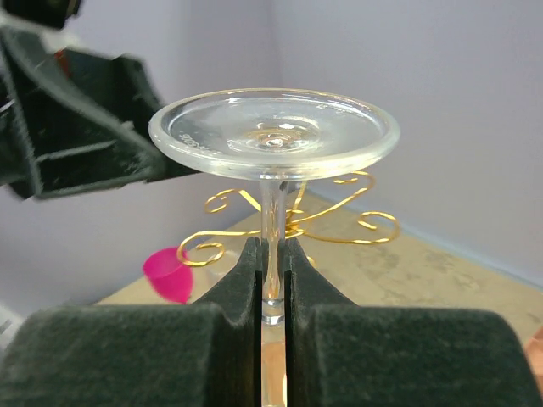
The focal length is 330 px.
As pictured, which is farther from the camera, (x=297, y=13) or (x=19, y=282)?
(x=297, y=13)

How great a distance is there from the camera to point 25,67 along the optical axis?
179 mm

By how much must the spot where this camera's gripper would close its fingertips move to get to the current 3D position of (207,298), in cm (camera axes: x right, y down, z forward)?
(-1.6, 0.6, -6.7)

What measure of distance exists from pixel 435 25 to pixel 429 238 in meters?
0.462

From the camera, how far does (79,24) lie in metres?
0.642

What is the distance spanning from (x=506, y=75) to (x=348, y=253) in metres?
0.467

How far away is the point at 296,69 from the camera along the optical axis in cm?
91.7

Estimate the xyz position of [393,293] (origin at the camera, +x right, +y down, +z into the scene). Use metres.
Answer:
(0.237, 0.175, 0.679)

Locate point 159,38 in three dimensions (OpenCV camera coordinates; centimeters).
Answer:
(-26.2, -37.9, 73.9)

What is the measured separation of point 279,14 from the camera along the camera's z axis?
87.3 cm

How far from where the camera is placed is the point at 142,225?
2.808ft

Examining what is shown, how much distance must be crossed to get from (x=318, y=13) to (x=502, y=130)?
0.481 meters

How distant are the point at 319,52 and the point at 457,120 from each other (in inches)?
14.90

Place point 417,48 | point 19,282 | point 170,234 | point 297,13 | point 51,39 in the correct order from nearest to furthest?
point 51,39
point 417,48
point 19,282
point 297,13
point 170,234

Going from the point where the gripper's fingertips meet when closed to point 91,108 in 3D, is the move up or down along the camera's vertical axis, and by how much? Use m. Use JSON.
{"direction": "up", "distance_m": 0.072}

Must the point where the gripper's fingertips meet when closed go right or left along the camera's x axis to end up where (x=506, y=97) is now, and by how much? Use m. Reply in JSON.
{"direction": "right", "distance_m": 0.394}

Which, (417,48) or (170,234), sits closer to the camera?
(417,48)

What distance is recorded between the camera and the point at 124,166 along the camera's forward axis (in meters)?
0.184

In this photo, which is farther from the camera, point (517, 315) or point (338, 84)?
point (338, 84)

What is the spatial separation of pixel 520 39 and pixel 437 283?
0.455 metres

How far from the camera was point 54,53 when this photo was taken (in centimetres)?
21.3

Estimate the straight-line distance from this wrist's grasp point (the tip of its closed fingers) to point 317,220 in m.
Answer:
0.795

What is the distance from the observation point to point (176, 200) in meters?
0.893

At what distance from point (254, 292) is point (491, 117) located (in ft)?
2.197

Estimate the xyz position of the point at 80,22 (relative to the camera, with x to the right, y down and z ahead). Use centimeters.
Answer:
(-38.5, -36.2, 64.2)

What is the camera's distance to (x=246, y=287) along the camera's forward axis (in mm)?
88

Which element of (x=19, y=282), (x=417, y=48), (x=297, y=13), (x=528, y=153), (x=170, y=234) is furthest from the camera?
(x=170, y=234)
